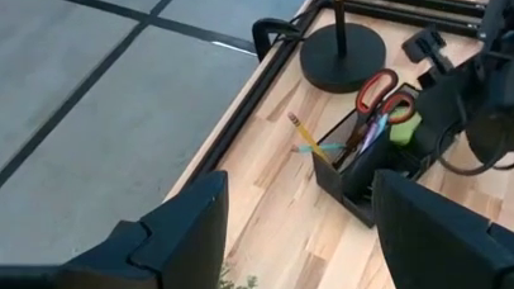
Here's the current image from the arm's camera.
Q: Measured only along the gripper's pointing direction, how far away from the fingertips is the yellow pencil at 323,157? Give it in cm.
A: 38.9
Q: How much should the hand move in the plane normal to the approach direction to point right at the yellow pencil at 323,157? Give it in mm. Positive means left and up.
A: (-63, -174)
